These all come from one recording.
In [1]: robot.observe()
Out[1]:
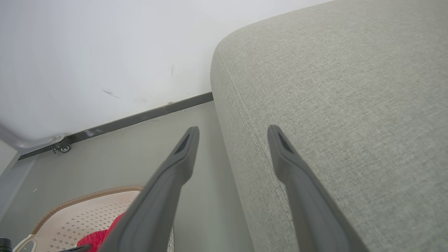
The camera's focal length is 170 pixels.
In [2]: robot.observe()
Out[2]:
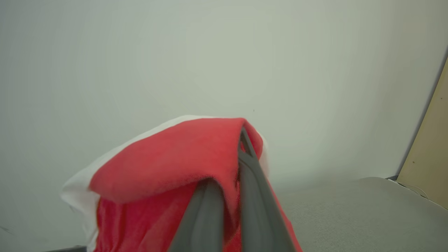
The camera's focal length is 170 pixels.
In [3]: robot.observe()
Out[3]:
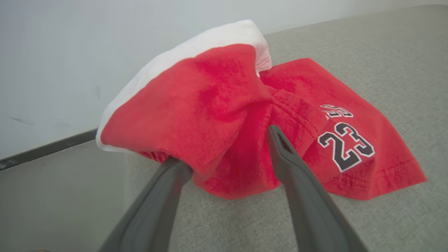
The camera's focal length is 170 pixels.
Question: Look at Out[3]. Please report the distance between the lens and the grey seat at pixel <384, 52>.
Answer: Approximately 273 mm.

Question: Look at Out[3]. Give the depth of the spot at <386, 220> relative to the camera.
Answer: I'd say 124 mm.

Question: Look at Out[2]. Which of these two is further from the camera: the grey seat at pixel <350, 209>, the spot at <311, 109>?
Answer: Probably the spot at <311, 109>.

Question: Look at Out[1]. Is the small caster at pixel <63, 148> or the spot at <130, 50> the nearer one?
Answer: That would be the spot at <130, 50>.

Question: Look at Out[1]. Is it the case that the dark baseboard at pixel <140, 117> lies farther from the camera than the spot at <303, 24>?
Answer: Yes

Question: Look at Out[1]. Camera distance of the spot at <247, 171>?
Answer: Approximately 193 mm.

